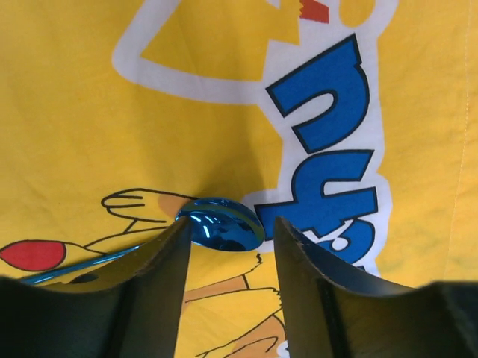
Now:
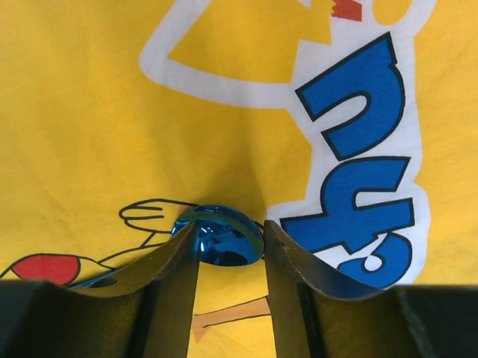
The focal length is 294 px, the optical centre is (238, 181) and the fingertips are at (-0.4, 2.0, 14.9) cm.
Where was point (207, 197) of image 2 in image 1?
[186, 187]
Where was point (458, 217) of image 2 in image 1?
[416, 203]
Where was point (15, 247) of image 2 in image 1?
[2, 234]
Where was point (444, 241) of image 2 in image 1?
[402, 223]
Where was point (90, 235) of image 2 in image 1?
[74, 222]
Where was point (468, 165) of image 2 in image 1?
[425, 156]
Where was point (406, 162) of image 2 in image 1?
[370, 155]
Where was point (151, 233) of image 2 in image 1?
[133, 221]
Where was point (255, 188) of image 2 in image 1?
[229, 178]
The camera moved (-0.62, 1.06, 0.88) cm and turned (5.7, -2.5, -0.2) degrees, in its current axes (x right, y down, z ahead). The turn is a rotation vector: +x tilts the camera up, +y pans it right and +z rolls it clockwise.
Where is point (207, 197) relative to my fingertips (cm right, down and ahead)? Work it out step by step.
In image 1: (186, 187)
Lens distortion: small
Corrected for the turn = (186, 187) rotated by (-5.7, 2.5, 0.2) degrees = (199, 216)
Shift in y = 216 - 197 = 19 px
Pixels from centre = 216 - 181 = 35 px
Depth = (focal length * move down - pixels from centre * move ahead) / shift = (294 * 1.06 - 35 * 0.88) / 19 = (311.64 - 30.8) / 19 = 280.84 / 19 = 14.8 cm
Right of the camera = (x - centre x) * depth / focal length = (207 - 238) * 14.8 / 294 = -1.6 cm
Down from the camera = (y - centre y) * depth / focal length = (197 - 181) * 14.8 / 294 = 0.8 cm
From the fingertips = (right, down, depth) - fingertips = (-1.6, 0.8, 14.8) - (-0.4, 2.0, 14.9) = (-1.2, -1.2, -0.1) cm
Between the fingers? maybe
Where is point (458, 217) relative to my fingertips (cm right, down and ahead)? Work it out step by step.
In image 1: (416, 203)
Lens distortion: small
Corrected for the turn = (416, 203) rotated by (-5.7, 2.5, 0.2) degrees = (436, 234)
Shift in x = 436 - 458 = -22 px
Pixels from centre = 436 - 238 = 198 px
Depth = (focal length * move right - pixels from centre * move ahead) / shift = (294 * (-0.62) - 198 * 0.88) / (-22) = (-182.28 - 174.24) / (-22) = -356.52 / (-22) = 16.2 cm
Right of the camera ~ 12.3 cm
Down from the camera ~ 2.0 cm
From the fingertips = (right, down, depth) - fingertips = (12.3, 2.0, 16.2) - (-0.4, 2.0, 14.9) = (12.7, 0.0, 1.3) cm
Between the fingers? no
